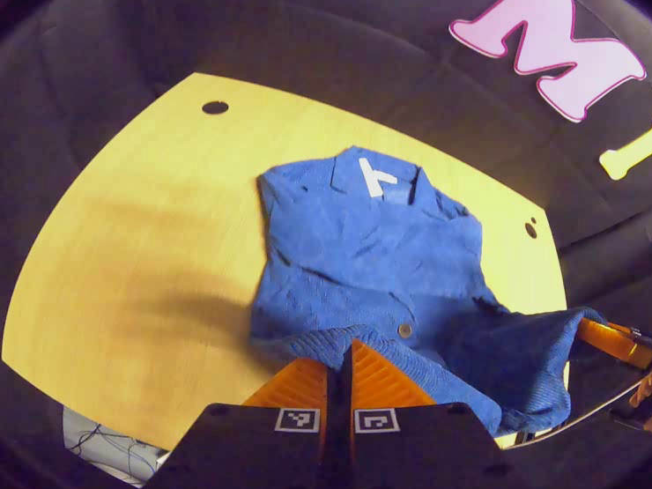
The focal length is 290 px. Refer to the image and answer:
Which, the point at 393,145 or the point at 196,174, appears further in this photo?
the point at 393,145

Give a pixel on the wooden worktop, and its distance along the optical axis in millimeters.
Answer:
(144,275), 327 millimeters

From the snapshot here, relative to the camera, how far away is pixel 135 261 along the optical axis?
332mm

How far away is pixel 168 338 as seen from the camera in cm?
29.8

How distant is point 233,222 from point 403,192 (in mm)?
308

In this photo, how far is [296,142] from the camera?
1.660 ft

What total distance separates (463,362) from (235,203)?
0.43m

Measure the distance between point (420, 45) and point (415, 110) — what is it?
17.7 cm

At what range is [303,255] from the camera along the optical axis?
376 mm

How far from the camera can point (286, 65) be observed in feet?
1.43

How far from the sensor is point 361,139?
1.792 ft

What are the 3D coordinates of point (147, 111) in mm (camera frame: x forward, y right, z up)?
(452, -386, 323)

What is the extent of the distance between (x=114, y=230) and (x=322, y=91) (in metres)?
0.48

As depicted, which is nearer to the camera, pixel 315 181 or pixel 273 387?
pixel 273 387

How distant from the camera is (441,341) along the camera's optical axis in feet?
1.25

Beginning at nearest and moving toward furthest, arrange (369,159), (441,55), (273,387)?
(273,387) → (441,55) → (369,159)

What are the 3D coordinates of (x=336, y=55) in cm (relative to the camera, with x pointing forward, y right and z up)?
(39.8, 1.3, 38.5)

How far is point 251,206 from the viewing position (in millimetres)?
418
